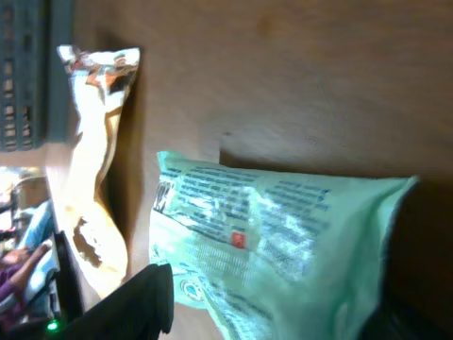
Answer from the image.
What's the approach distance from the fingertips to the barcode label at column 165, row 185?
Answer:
Measured along the approach axis, the fingertips are short of the barcode label at column 165, row 185 by 43 millimetres.
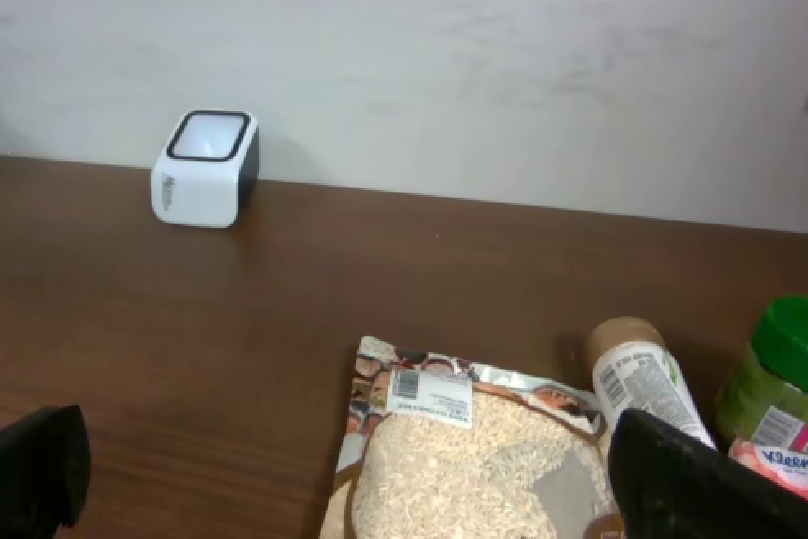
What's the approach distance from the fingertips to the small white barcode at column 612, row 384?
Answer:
Measured along the approach axis, the fingertips are short of the small white barcode at column 612, row 384 by 173 millimetres.
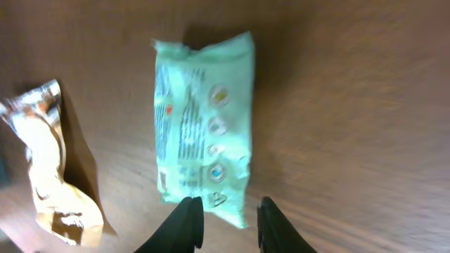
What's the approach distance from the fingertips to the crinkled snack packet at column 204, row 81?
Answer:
Measured along the approach axis, the fingertips are short of the crinkled snack packet at column 204, row 81 by 59 millimetres.
